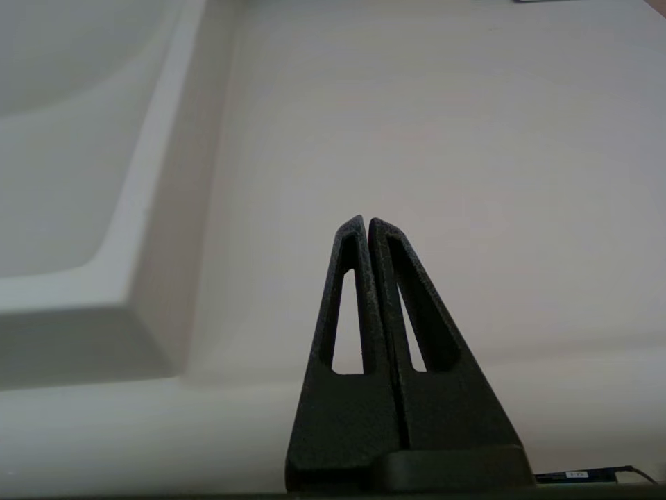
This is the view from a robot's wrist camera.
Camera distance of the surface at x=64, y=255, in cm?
27.4
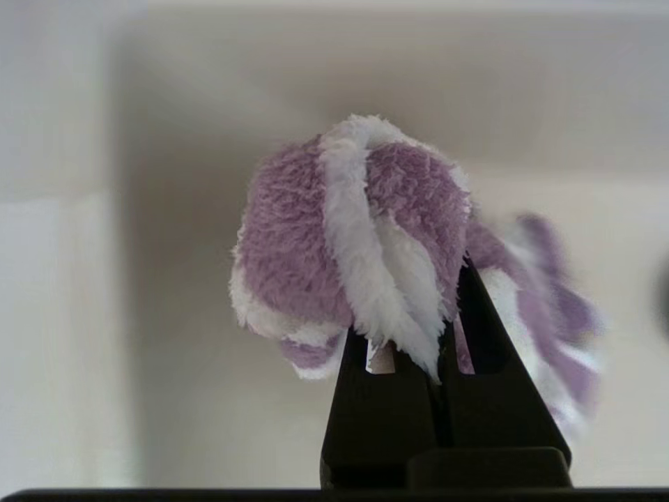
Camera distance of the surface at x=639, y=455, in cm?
26.5
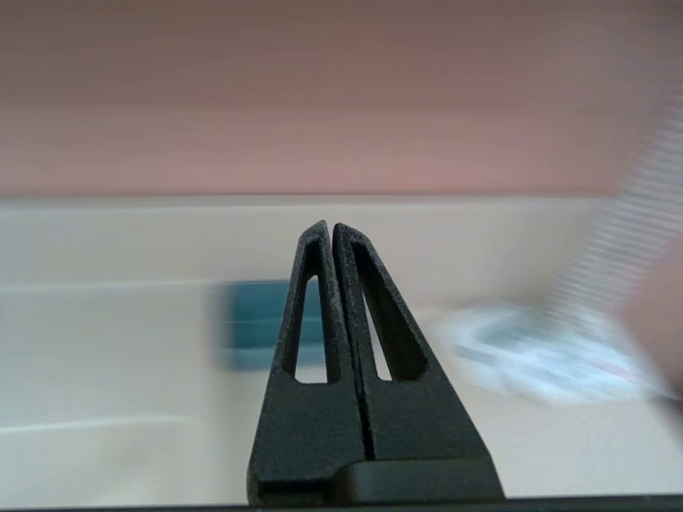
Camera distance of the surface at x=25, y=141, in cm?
30.9
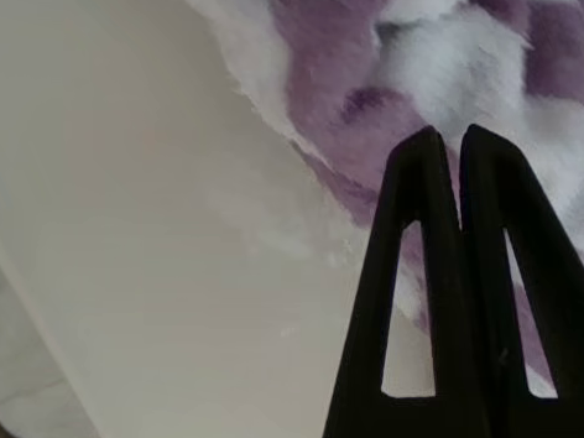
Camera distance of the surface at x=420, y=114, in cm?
15.3
